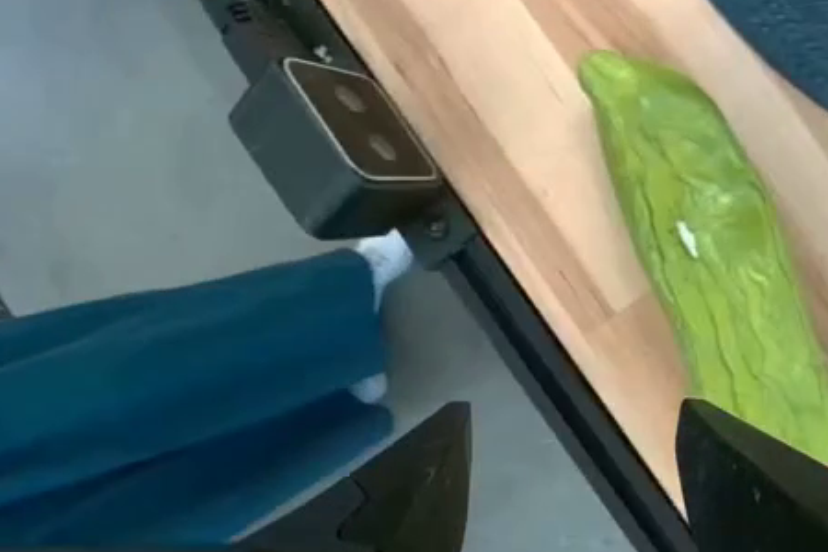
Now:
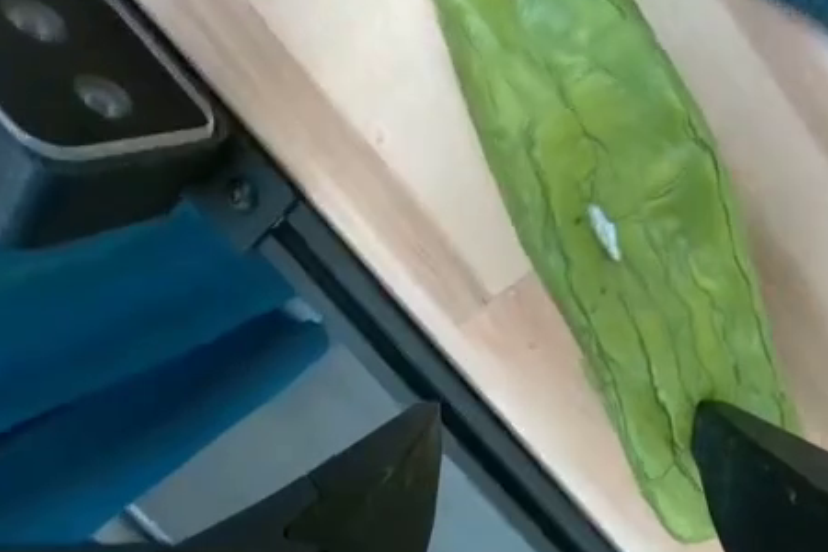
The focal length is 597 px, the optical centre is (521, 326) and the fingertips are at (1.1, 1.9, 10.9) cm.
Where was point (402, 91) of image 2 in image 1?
[563, 161]
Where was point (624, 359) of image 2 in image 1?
[700, 330]
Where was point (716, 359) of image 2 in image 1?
[767, 336]
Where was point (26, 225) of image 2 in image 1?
[330, 219]
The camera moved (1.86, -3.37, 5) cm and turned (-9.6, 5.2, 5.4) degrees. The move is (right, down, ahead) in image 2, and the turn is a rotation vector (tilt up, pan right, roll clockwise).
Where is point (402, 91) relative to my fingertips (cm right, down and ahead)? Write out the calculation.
Match in image 1: (563, 161)
Lens distortion: small
Corrected for the turn = (563, 161) rotated by (9.6, -5.2, -5.4) degrees = (488, 46)
Shift in x = 488 − 402 = 86 px
Pixels from centre = 488 − 521 = -33 px
Depth = (focal length × move right − pixels from centre × move ahead) / shift = (597 × 1.86 − (-33) × 5) / 86 = (1110.42 − (-165)) / 86 = 1275.42 / 86 = 14.8 cm
Right of the camera = (x − centre x) × depth / focal length = (402 − 521) × 14.8 / 597 = -3.0 cm
Down from the camera = (y − centre y) × depth / focal length = (91 − 326) × 14.8 / 597 = -5.8 cm
From the fingertips = (right, down, depth) − fingertips = (-3.0, -5.8, 14.8) − (1.1, 1.9, 10.9) = (-4.1, -7.7, 3.9) cm
Would closing now pinch that exact spot? no
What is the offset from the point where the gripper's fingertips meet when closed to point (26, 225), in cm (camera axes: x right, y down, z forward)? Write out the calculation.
Match in image 1: (330, 219)
Lens distortion: small
Corrected for the turn = (330, 219) rotated by (9.6, -5.2, -5.4) degrees = (243, 129)
Shift in x = 243 − 26 = 217 px
Pixels from centre = 243 − 521 = -278 px
Depth = (focal length × move right − pixels from centre × move ahead) / shift = (597 × 1.86 − (-278) × 5) / 217 = (1110.42 − (-1390)) / 217 = 2500.42 / 217 = 11.5 cm
Right of the camera ≈ -9.7 cm
Down from the camera ≈ -2.0 cm
From the fingertips = (right, down, depth) − fingertips = (-9.7, -2.0, 11.5) − (1.1, 1.9, 10.9) = (-10.8, -3.9, 0.6) cm
Would closing now pinch that exact spot? no
